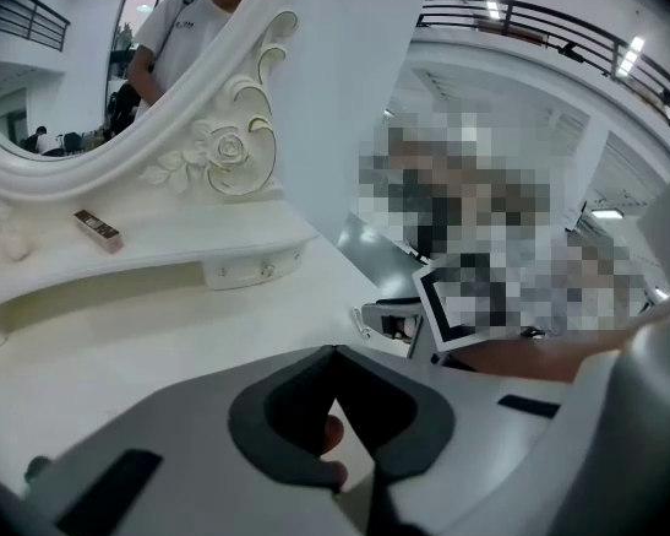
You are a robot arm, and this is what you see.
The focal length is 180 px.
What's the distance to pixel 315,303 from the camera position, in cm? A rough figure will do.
31
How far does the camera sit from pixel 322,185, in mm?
447
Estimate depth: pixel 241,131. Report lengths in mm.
219
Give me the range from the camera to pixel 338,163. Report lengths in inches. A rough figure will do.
17
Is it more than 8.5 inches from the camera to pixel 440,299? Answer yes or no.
No.
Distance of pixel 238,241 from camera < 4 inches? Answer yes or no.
No.
